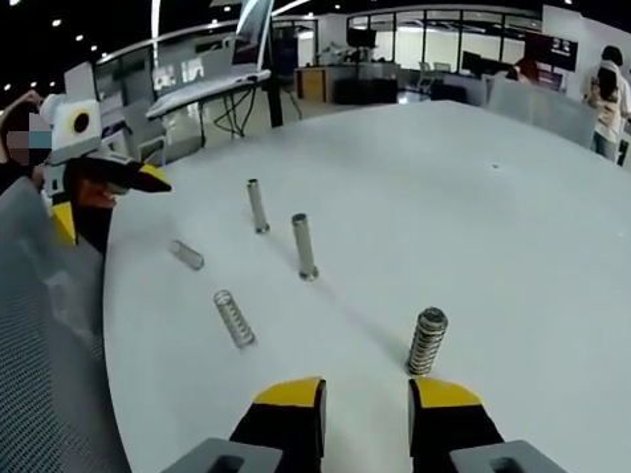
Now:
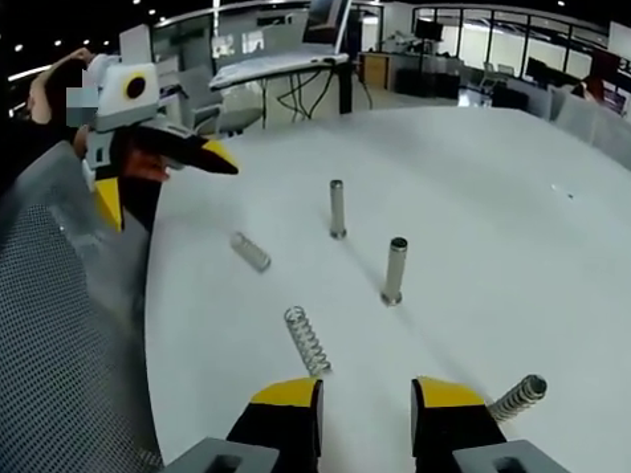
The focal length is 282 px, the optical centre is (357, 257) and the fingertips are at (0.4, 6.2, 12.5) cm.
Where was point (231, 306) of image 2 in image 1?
[172, 303]
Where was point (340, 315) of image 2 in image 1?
[263, 295]
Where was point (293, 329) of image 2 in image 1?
[222, 311]
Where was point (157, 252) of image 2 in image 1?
[110, 272]
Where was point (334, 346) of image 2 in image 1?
[259, 321]
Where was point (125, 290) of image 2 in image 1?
[85, 308]
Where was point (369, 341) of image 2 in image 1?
[289, 313]
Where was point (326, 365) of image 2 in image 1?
[251, 338]
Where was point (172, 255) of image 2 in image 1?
[124, 272]
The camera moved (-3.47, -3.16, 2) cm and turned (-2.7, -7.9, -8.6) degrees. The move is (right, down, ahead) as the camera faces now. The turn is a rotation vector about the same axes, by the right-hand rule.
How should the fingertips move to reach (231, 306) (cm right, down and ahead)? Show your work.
Same point in image 1: (172, 303)
Lens distortion: noticeable, but triangulation still works here
With the camera's turn undone = (172, 303) rotated by (2.7, 7.9, 8.6) degrees = (220, 263)
Disparity in y = 263 - 306 = -43 px
Pixels from centre = 263 - 257 = 6 px
Depth = (focal length · move down - pixels from centre · move ahead) / disparity = (282 · (-3.16) - 6 · 2) / (-43) = (-891.12 - 12) / (-43) = -903.12 / (-43) = 21.0 cm
Right of the camera ≈ -10.3 cm
Down from the camera ≈ 4.0 cm
Offset = (right, down, depth) - fingertips = (-10.3, 4.0, 21.0) - (0.4, 6.2, 12.5) = (-10.7, -2.2, 8.5) cm
Would the fingertips close on that exact spot? no
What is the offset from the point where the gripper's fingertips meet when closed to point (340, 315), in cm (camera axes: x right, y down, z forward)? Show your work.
Same point in image 1: (263, 295)
Lens distortion: small
With the camera's turn undone = (263, 295) rotated by (2.7, 7.9, 8.6) degrees = (301, 269)
Disparity in y = 269 - 315 = -46 px
Pixels from centre = 269 - 257 = 12 px
Depth = (focal length · move down - pixels from centre · move ahead) / disparity = (282 · (-3.16) - 12 · 2) / (-46) = (-891.12 - 24) / (-46) = -915.12 / (-46) = 19.9 cm
Right of the camera = (x - centre x) · depth / focal length = (340 - 357) · 19.9 / 282 = -1.2 cm
Down from the camera = (y - centre y) · depth / focal length = (315 - 257) · 19.9 / 282 = 4.1 cm
Offset = (right, down, depth) - fingertips = (-1.2, 4.1, 19.9) - (0.4, 6.2, 12.5) = (-1.6, -2.1, 7.4) cm
Would the fingertips close on that exact spot? no
